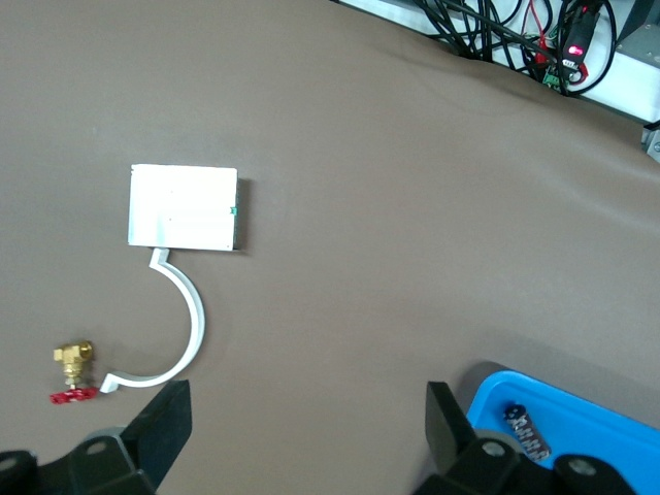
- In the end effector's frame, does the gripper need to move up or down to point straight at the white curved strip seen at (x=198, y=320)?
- Down.
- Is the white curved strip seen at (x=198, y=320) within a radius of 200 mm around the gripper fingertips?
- Nope.
